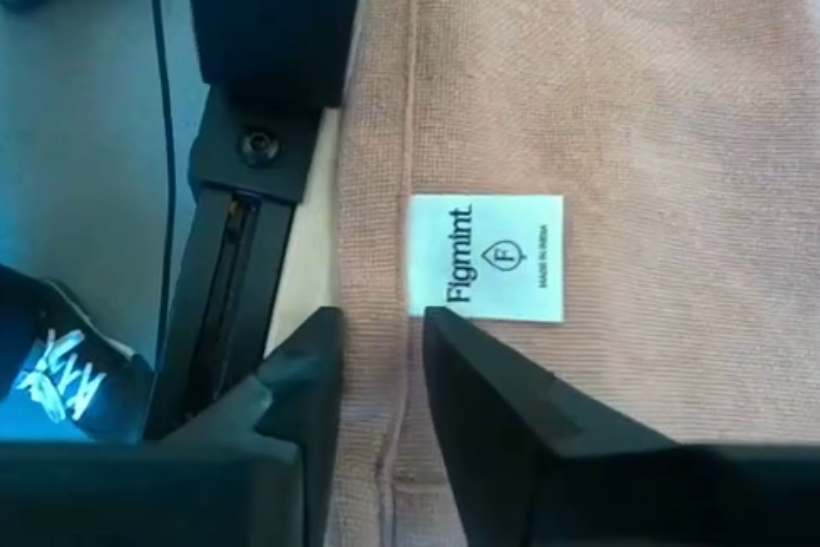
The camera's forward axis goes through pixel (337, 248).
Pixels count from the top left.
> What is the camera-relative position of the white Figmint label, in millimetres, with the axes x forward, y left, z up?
(120, -32, 2)
